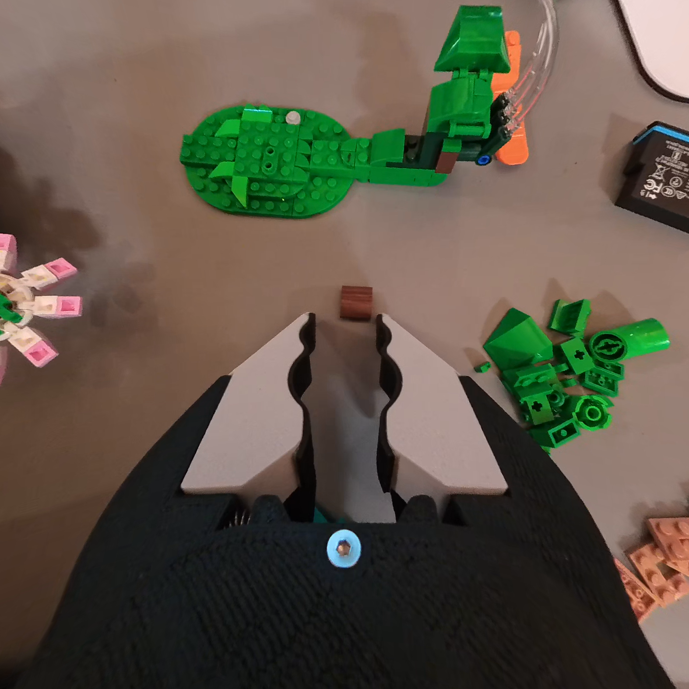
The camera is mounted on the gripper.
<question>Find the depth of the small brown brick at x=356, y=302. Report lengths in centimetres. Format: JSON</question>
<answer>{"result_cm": 15.1}</answer>
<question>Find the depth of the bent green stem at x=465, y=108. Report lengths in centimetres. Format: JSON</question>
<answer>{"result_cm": 11.7}</answer>
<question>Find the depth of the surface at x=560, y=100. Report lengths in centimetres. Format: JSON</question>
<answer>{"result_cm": 16.4}</answer>
